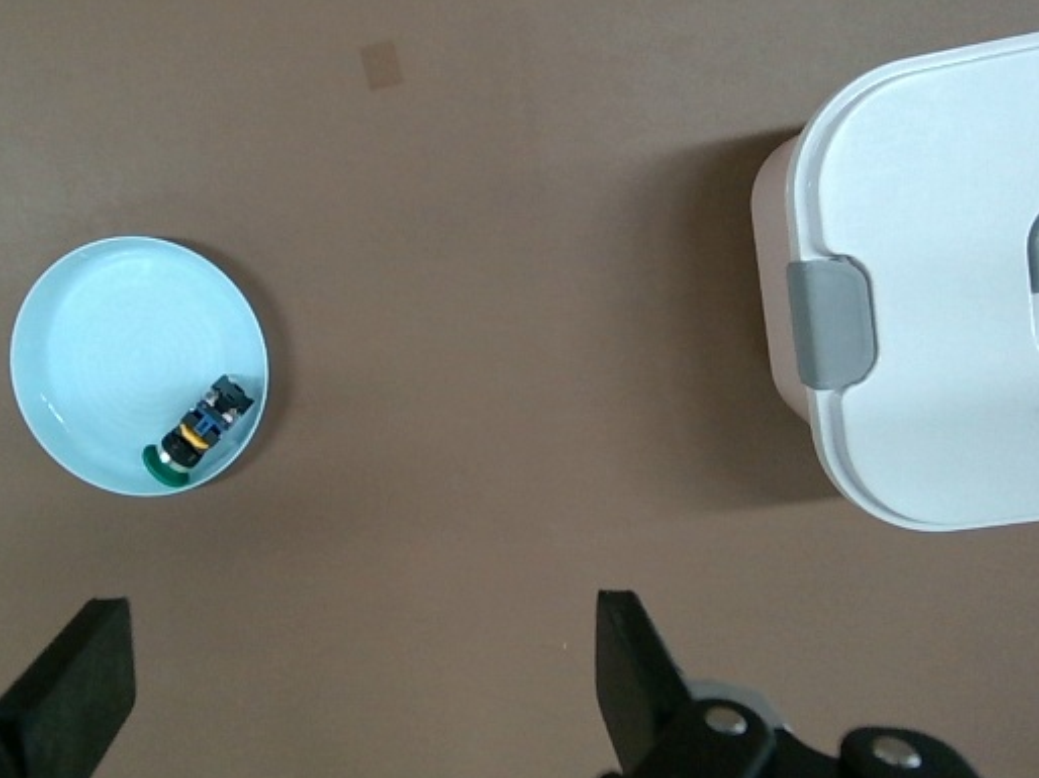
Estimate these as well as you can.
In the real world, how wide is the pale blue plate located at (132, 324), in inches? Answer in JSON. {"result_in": 7.3}
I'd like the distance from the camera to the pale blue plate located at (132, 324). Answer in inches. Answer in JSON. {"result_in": 21.9}
